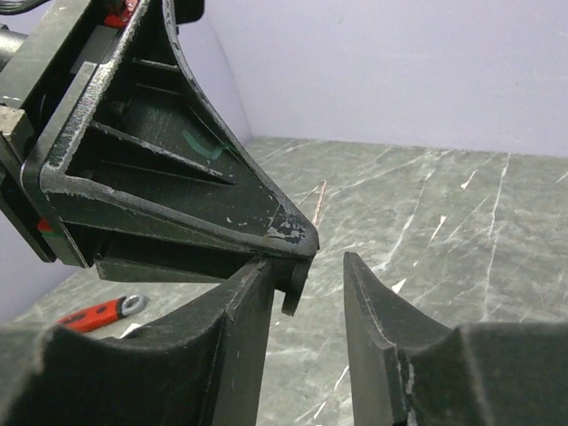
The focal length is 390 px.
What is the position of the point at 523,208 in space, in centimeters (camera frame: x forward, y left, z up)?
(43.8, -28.4, 0.5)

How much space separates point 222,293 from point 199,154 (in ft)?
0.198

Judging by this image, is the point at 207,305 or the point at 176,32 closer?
the point at 207,305

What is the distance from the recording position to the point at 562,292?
33.8cm

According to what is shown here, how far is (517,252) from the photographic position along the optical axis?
39.1cm

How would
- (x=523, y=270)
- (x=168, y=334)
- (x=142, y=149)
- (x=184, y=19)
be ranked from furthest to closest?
(x=523, y=270)
(x=184, y=19)
(x=142, y=149)
(x=168, y=334)

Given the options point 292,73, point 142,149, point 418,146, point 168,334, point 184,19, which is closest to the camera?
point 168,334

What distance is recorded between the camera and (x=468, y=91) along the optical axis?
529 millimetres

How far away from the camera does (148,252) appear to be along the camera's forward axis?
15.4 centimetres

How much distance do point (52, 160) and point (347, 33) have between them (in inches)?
23.08

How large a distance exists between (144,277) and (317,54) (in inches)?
23.69

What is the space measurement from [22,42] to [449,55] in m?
0.518

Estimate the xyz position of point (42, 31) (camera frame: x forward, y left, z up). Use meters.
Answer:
(0.132, 0.077, 0.058)

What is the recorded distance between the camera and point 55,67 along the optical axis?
129mm

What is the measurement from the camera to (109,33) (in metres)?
0.148

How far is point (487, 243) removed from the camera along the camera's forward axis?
0.416 meters

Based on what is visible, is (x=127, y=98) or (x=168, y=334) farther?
(x=127, y=98)

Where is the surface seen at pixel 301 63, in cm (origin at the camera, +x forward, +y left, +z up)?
(70.6, -3.3, 26.9)

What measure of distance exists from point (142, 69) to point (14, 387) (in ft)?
0.452

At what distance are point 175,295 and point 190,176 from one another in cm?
42.7

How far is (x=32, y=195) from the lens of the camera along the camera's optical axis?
0.115 m

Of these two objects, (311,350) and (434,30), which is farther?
(434,30)

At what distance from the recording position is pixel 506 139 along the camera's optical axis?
0.530 m
